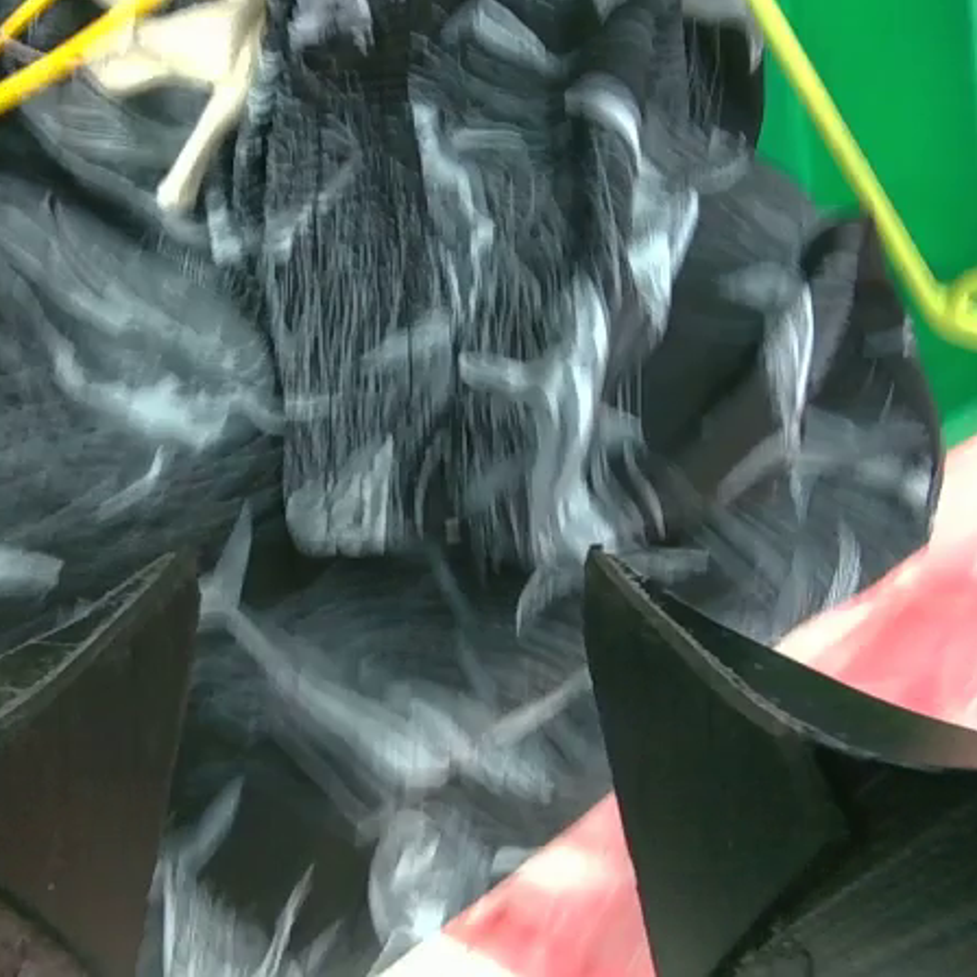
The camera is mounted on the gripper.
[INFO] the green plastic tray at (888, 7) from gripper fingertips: 246 millimetres
